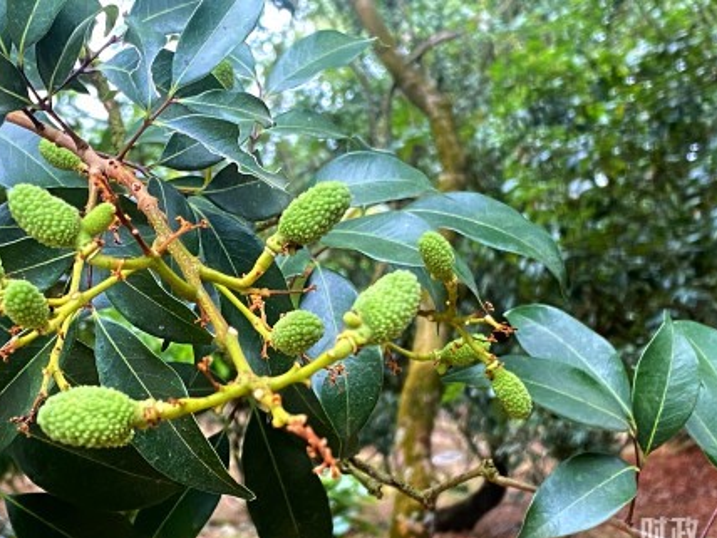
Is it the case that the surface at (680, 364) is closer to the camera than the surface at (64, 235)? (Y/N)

N

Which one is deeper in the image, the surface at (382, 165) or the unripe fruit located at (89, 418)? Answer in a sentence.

The surface at (382, 165) is the more distant one.

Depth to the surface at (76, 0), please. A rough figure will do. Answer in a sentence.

I'd estimate 0.44 metres.

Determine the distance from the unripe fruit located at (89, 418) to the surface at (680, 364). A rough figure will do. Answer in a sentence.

I'd say 0.27 metres.

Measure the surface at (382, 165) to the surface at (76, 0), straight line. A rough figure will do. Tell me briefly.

Around 0.15 metres, point to point.

